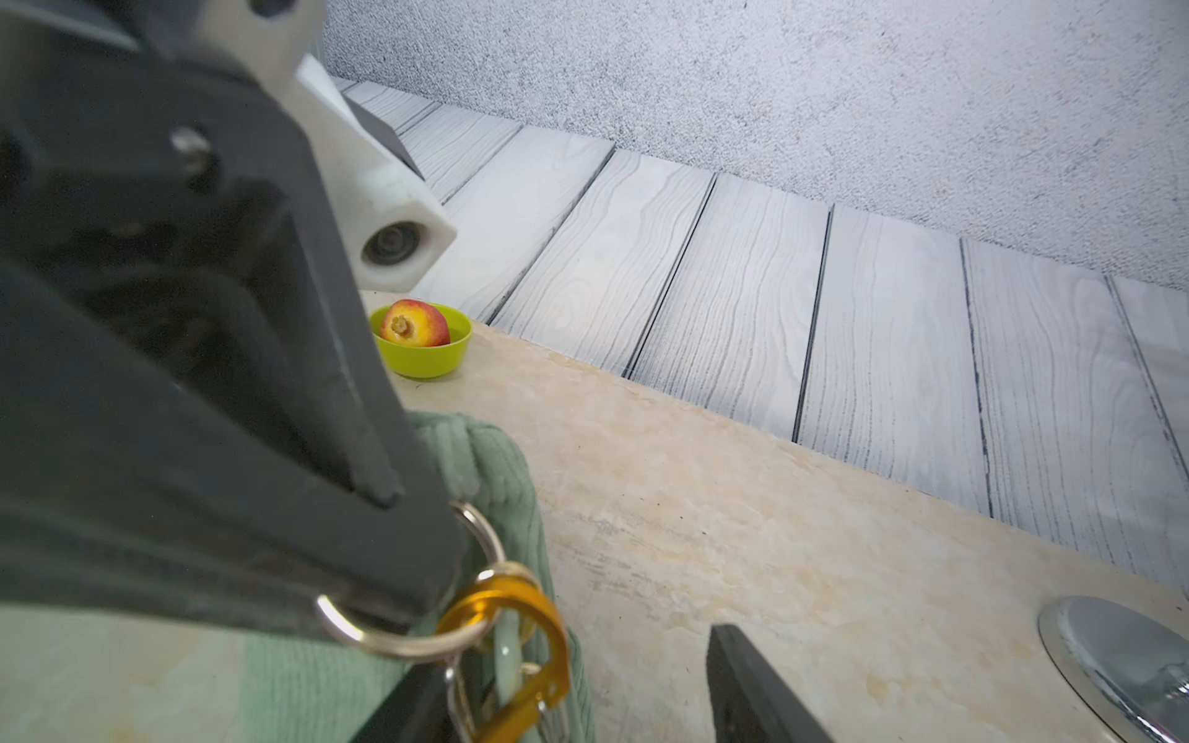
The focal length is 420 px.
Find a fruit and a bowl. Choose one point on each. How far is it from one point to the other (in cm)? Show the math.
Fruit: pixel (415, 323), depth ≈ 40.8 cm
Bowl: pixel (427, 362), depth ≈ 41.6 cm
Difference across the image ≈ 3.6 cm
Depth difference = 41.6 - 40.8 = 0.8 cm
Distance = √(difference across the image² + depth difference²) = √(3.6² + 0.8²) = 3.7 cm
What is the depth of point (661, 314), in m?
0.514
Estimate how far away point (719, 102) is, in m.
0.422
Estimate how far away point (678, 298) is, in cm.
50.2
